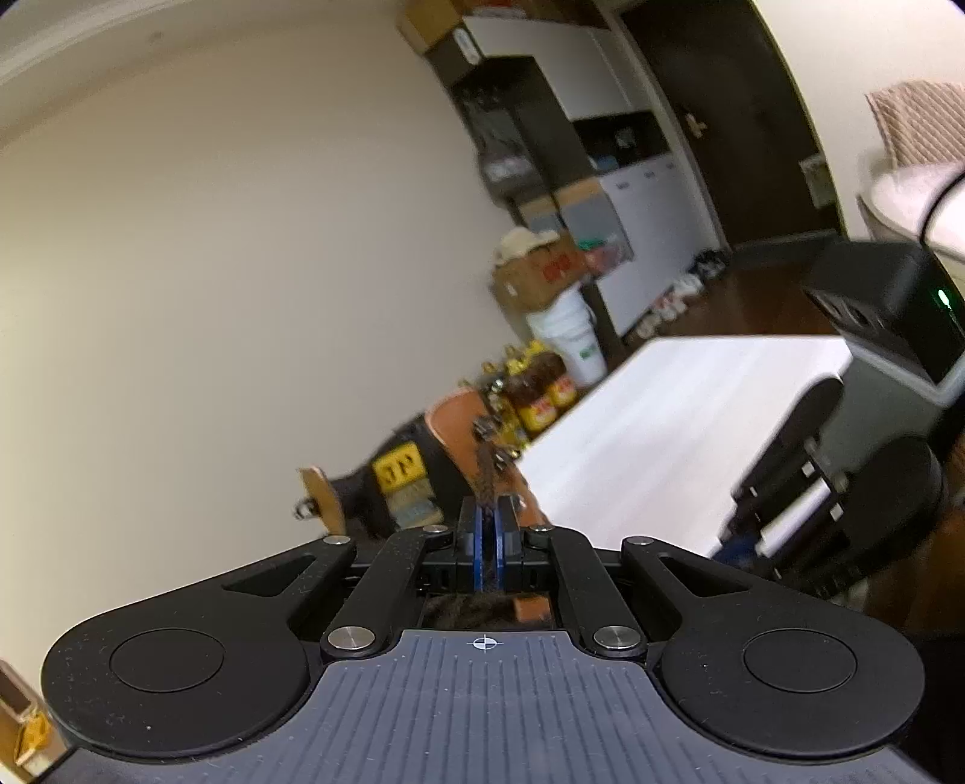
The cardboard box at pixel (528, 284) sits 2.1 m from the camera.
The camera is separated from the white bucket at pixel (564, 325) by 2.1 m.
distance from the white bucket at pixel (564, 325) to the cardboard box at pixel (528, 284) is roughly 0.3 m
